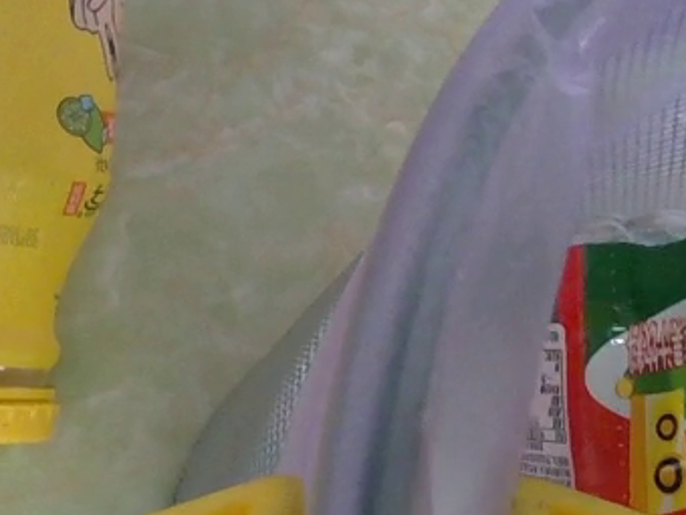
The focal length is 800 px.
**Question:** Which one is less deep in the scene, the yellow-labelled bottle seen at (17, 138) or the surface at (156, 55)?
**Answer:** yellow-labelled bottle seen at (17, 138)

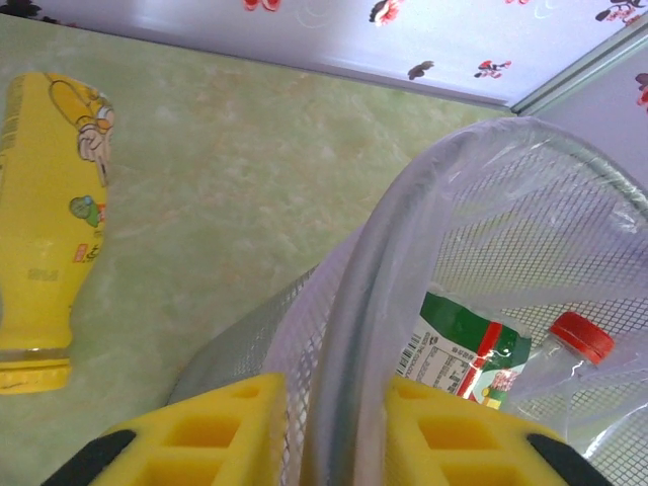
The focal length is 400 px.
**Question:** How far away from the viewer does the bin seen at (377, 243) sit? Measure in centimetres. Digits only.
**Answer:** 9.4

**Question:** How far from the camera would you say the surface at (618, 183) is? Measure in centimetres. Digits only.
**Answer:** 18.8

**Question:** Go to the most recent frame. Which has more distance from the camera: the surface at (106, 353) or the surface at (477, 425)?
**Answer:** surface at (106, 353)

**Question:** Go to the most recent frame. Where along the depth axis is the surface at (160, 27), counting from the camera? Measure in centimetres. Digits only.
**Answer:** 41.2

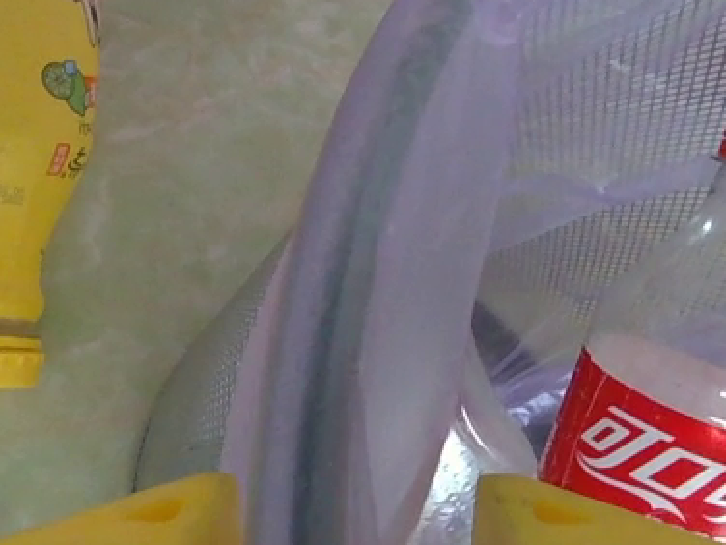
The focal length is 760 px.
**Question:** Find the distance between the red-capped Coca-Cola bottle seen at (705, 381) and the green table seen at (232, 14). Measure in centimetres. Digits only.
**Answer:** 29.5

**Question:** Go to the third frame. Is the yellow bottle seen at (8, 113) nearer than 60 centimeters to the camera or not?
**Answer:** yes

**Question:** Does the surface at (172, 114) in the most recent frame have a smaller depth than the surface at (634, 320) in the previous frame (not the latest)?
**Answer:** no

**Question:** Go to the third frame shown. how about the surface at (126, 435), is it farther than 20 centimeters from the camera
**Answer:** yes

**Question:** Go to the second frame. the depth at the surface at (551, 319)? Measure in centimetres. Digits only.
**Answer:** 23.3

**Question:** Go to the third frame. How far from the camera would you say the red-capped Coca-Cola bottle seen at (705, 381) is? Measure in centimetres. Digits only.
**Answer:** 20.6

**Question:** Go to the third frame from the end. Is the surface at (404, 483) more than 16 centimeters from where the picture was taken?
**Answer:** no

